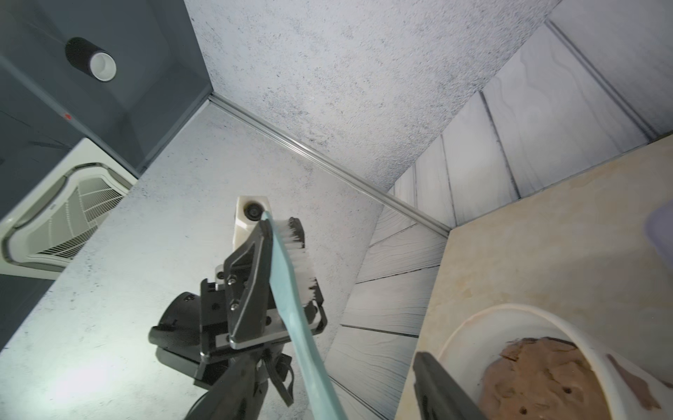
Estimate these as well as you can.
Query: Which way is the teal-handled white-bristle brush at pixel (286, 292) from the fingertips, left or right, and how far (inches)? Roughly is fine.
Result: 1 left
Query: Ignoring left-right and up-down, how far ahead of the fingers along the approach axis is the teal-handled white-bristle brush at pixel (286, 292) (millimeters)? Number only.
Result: 34
